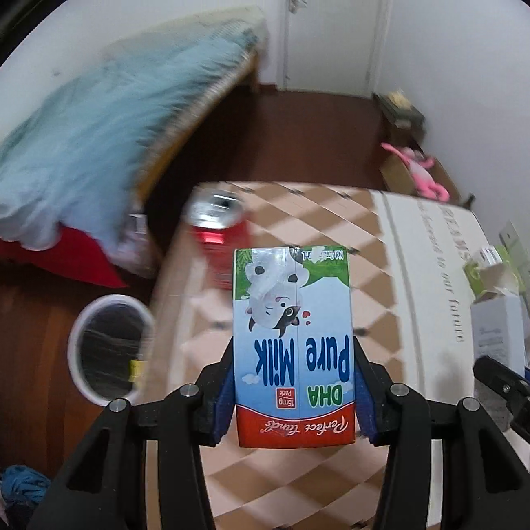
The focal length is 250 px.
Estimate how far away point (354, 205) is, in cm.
40.3
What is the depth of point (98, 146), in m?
0.352
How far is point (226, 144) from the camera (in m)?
1.284
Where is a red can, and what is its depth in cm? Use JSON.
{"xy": [217, 217], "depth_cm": 22.5}
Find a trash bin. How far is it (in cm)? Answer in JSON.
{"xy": [111, 330], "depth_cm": 50.5}
